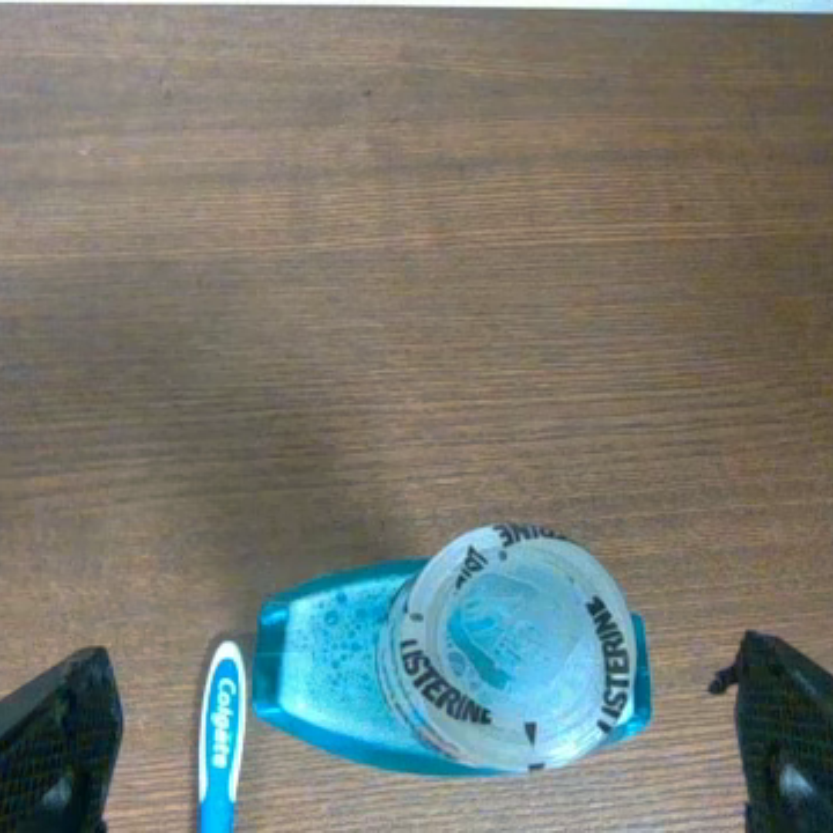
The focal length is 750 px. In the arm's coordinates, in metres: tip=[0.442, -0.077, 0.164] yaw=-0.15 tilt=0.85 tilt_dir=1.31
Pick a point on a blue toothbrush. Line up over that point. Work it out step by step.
Blue toothbrush: at (223, 706)
Where the gripper would land: (388, 694)
Offset right in the image: about -0.036 m
Offset up in the image: about 0.005 m
Image right, in the arm's axes = (cos(yaw), sin(yaw)) = (cos(-0.15), sin(-0.15)) = (0.989, -0.149)
Image up, in the arm's axes = (-sin(yaw), cos(yaw)) = (0.149, 0.989)
Move = offset right * image right + offset up * image up = -0.036 * (0.989, -0.149) + 0.005 * (0.149, 0.989) = (-0.035, 0.010) m
Goal = tip + move = (0.442, -0.077) + (-0.035, 0.010) = (0.407, -0.067) m
Distance to move = sqrt((-0.035)^2 + 0.010^2) = 0.036 m
Lined up already (within 0.02 m)? 0.036 >= 0.02, so no
